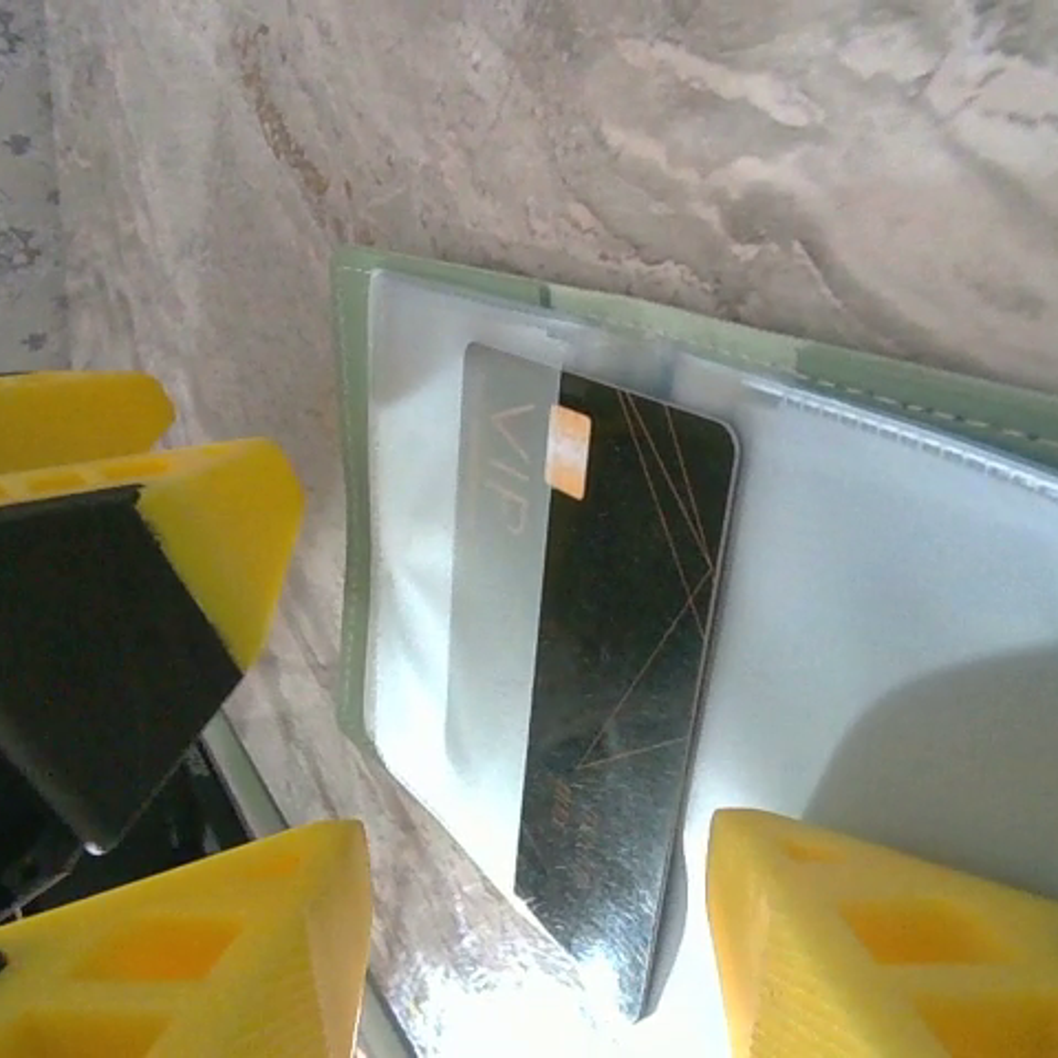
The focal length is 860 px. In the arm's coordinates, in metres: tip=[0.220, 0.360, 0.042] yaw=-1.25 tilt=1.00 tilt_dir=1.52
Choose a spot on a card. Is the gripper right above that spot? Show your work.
Card: pixel (640, 468)
Where the gripper would land: (700, 797)
Gap right in the picture ≈ -0.009 m
Gap up in the picture ≈ 0.041 m
Picture right, in the arm's axes = (cos(yaw), sin(yaw)) = (cos(-1.25), sin(-1.25)) = (0.315, -0.949)
Picture up, in the arm's axes = (-sin(yaw), cos(yaw)) = (0.949, 0.315)
Move = gap right × picture right + gap up × picture up = -0.009 × (0.315, -0.949) + 0.041 × (0.949, 0.315) = (0.036, 0.021) m
New position = tip + move = (0.220, 0.360) + (0.036, 0.021) = (0.256, 0.381) m
Distance to move = √(0.036² + 0.021²) = 0.042 m
Lined up (within 0.02 m)? 0.042 ≥ 0.02, so no
